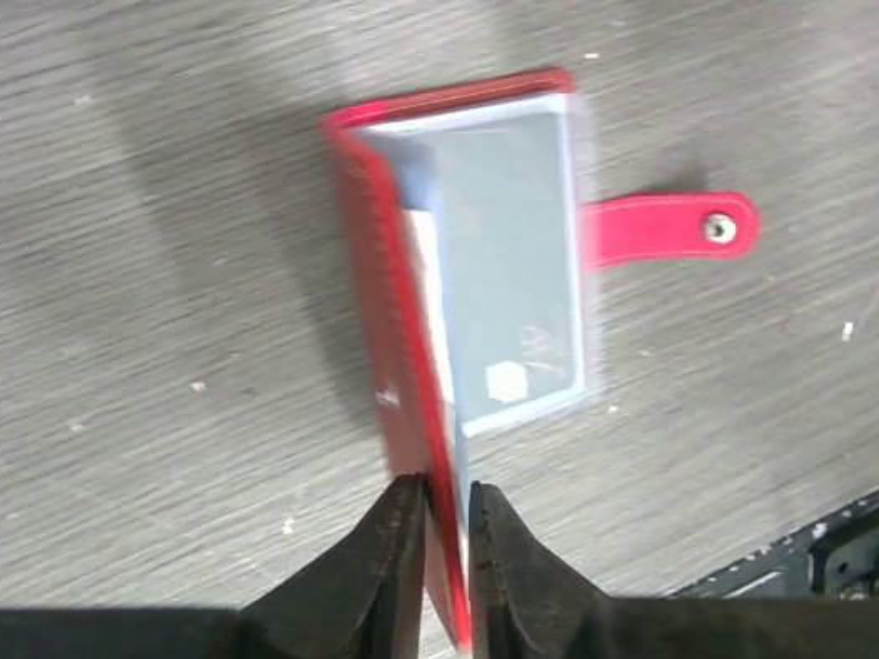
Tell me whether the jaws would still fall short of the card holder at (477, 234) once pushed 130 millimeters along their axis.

no

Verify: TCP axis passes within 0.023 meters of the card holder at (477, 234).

yes

